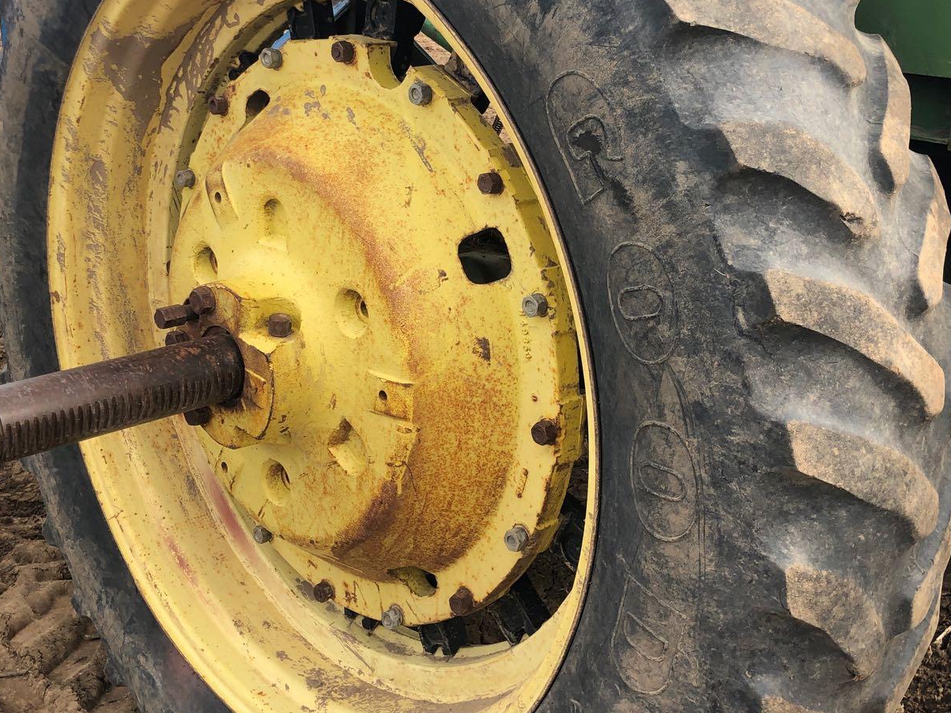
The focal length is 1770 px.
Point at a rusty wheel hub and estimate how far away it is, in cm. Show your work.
Pixel: (379, 331)
Opposite edges: (308, 42), (450, 611)
Size in pixels = sqrt((450 - 308)^2 + (611 - 42)^2) = 586 px
Physical size ≈ 75.3 cm
Distance from the camera = focal length * physical size / size in pixels = 1770 * 75.3 / 586 = 227.4 cm
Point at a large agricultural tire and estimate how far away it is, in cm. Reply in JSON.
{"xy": [664, 252], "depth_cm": 177.7}
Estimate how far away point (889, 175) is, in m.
1.803
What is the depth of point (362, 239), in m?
2.230
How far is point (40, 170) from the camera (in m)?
2.703
